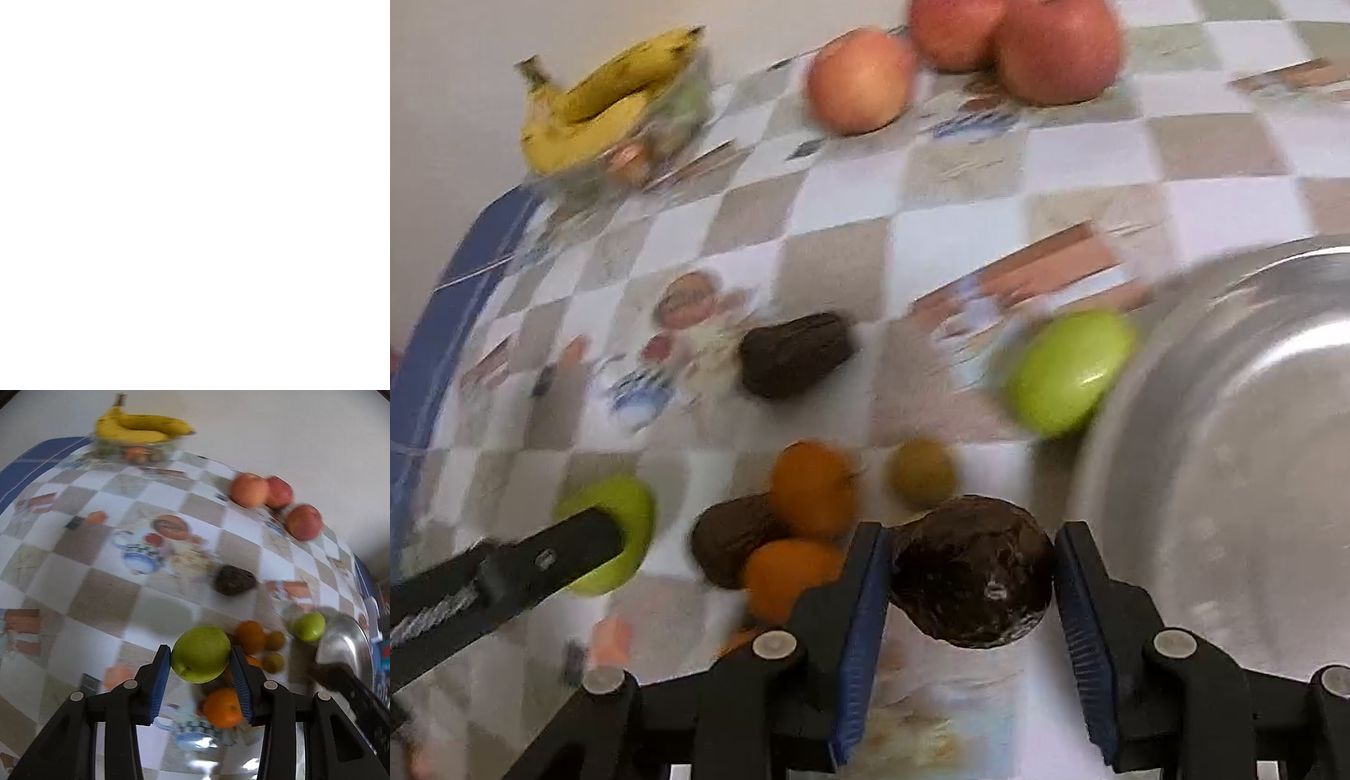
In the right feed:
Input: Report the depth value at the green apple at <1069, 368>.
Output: about 17.5 cm
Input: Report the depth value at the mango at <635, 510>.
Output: about 19.0 cm
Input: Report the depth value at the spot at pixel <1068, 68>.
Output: about 25.7 cm
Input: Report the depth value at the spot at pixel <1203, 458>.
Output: about 17.1 cm
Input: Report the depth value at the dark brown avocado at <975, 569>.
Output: about 10.6 cm
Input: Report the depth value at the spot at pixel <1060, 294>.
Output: about 22.4 cm
